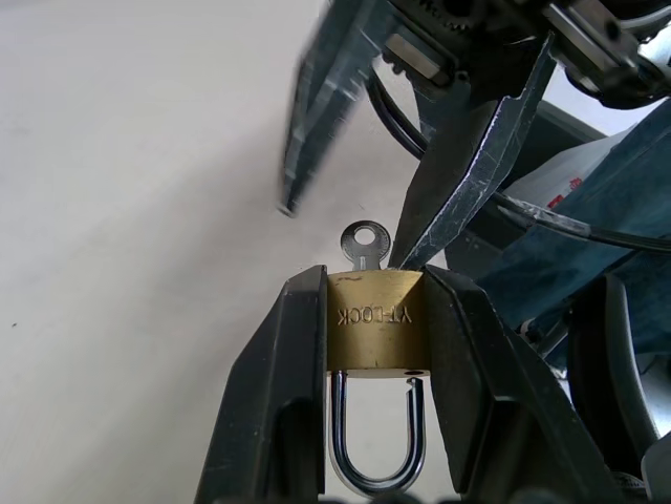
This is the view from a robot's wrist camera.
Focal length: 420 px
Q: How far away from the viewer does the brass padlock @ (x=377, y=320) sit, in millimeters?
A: 93 mm
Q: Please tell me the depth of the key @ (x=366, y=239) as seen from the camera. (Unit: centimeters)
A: 10.7 cm
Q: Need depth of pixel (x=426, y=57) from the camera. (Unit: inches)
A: 4.8 in
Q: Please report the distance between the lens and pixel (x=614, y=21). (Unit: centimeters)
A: 10.9 cm
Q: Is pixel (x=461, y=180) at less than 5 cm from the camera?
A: no
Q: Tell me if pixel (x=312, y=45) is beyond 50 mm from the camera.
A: yes
